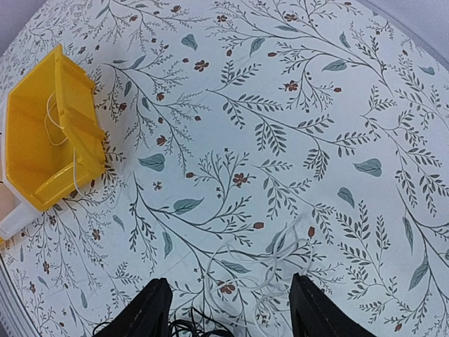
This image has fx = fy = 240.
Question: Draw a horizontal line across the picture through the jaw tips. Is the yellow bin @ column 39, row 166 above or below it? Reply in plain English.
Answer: The yellow bin @ column 39, row 166 appears above the jaw tips in the picture.

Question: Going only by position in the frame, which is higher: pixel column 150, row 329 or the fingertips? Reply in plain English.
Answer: In the frame, the fingertips appear higher than pixel column 150, row 329.

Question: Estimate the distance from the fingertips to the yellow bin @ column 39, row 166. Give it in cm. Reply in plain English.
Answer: Measured at the fingertips, my distance to the yellow bin @ column 39, row 166 is 30.3 cm.

